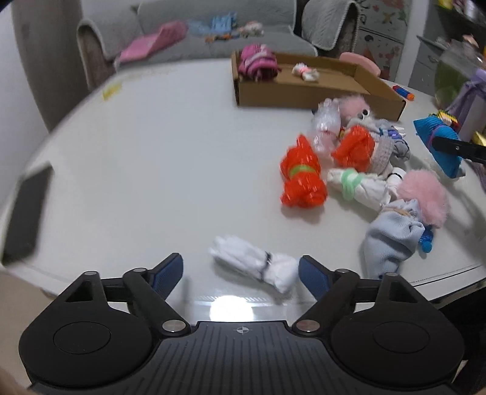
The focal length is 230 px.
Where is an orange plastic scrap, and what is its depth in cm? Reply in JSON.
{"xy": [304, 188], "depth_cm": 20.1}
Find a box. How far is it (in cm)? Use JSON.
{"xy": [340, 78], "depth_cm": 46.9}
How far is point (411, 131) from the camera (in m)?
0.345
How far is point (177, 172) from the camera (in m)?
0.256
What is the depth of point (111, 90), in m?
0.439
